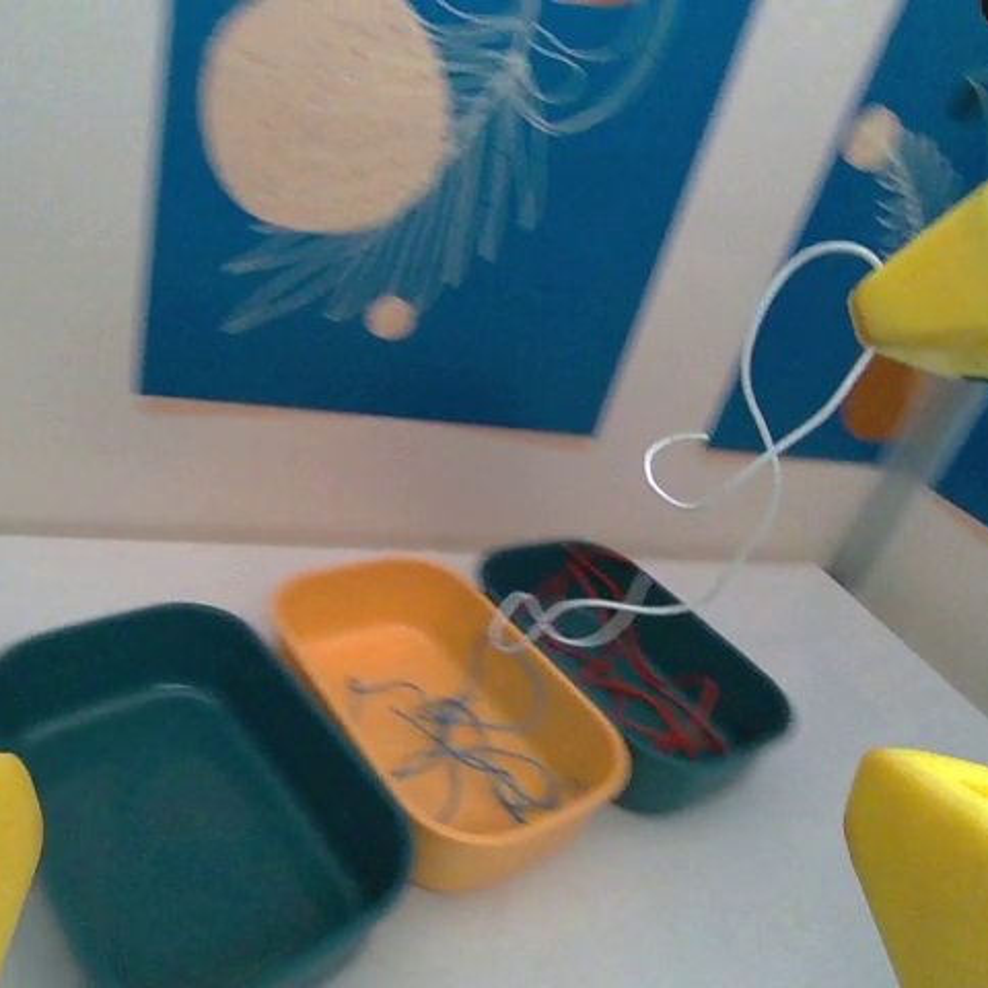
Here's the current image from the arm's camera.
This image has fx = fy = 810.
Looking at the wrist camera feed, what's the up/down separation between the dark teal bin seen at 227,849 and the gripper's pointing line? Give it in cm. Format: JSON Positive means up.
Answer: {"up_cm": -29.9}
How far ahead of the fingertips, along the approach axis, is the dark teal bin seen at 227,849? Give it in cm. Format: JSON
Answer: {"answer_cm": 24.7}
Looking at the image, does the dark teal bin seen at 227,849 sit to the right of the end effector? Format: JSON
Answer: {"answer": false}
